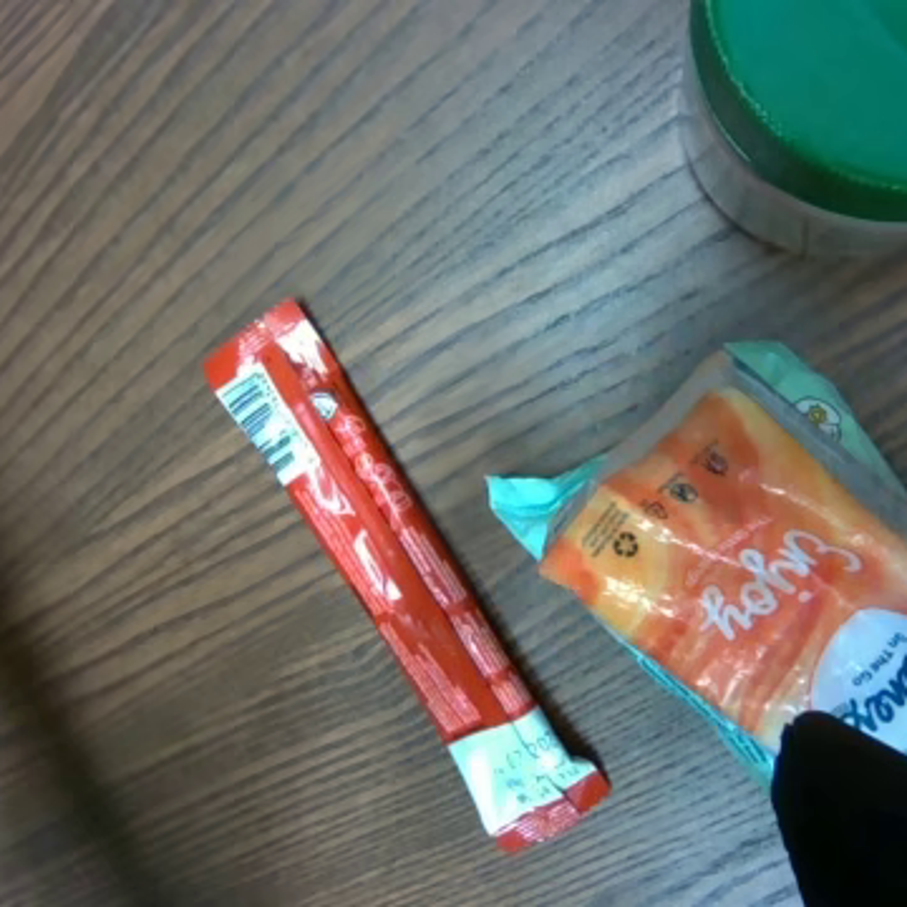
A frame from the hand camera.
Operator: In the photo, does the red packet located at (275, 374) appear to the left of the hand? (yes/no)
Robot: yes
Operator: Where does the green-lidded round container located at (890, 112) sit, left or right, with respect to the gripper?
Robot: Hmm, right.
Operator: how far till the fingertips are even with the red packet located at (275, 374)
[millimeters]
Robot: 136 millimeters ahead.
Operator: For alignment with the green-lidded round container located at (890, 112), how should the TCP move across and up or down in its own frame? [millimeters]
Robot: Shift 65 millimeters right and 67 millimeters up.
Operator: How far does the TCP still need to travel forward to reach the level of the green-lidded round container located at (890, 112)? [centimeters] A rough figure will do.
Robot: Roughly 4 centimeters.
